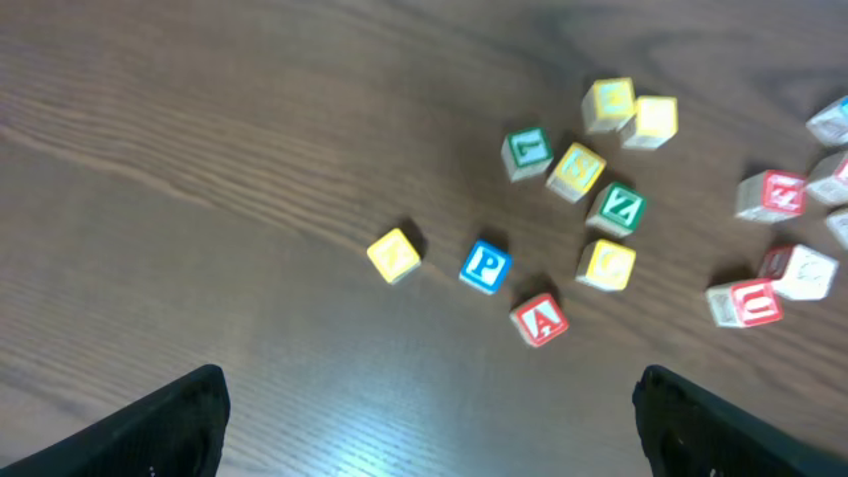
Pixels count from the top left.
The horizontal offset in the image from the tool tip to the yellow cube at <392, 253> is 2.6 cm to the left.
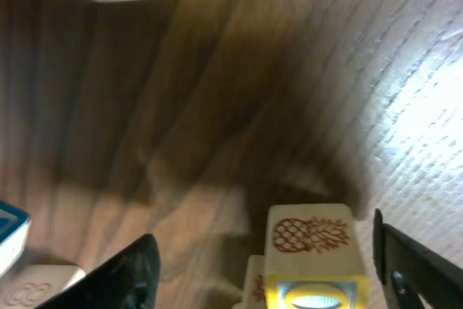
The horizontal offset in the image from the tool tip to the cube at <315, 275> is 1.6 cm to the right.
